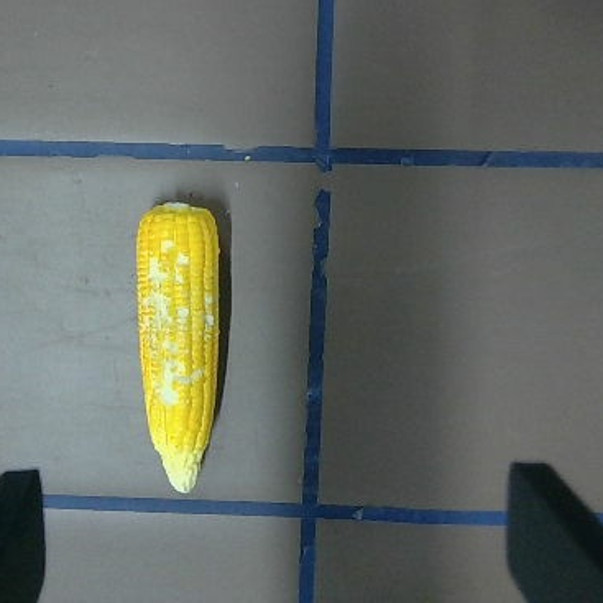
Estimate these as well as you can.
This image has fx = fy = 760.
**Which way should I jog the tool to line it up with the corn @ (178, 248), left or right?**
left

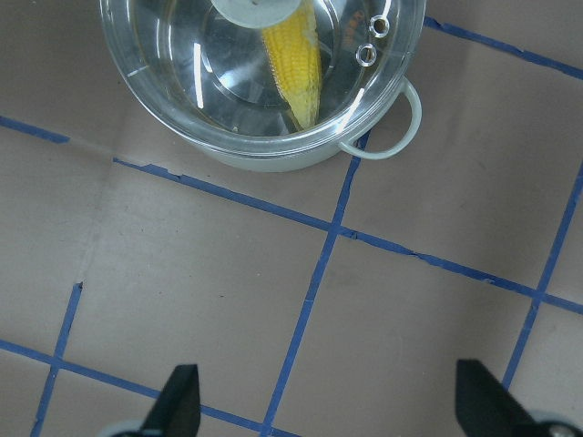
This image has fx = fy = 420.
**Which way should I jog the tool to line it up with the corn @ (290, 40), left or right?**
left

